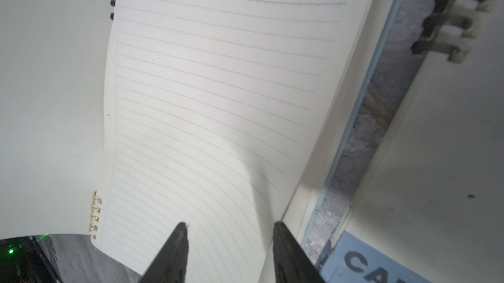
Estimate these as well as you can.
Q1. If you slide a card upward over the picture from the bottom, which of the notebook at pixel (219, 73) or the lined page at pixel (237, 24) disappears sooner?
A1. the notebook

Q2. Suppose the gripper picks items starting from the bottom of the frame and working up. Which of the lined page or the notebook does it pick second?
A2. the lined page

